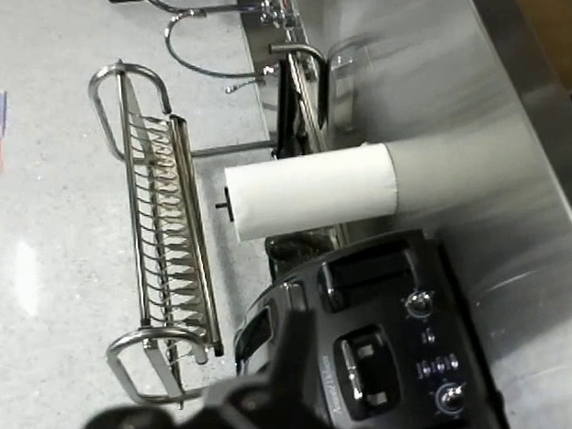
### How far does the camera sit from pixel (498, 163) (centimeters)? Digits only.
49.3

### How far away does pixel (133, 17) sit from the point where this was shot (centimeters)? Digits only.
161.8

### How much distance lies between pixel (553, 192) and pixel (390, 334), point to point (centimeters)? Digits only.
22.2

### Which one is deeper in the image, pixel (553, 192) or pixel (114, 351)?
pixel (114, 351)

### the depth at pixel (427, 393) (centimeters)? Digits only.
54.8

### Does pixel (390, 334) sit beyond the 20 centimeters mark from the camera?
Yes

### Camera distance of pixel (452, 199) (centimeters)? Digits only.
60.8

